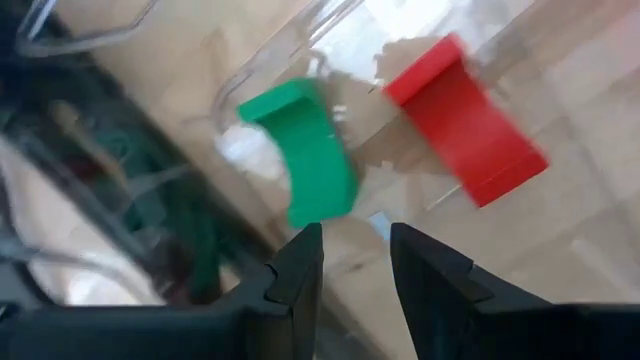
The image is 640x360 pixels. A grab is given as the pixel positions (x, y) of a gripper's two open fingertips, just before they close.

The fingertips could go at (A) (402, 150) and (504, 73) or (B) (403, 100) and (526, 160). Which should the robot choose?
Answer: A

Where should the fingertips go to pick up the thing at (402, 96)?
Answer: [[409, 153], [506, 79]]

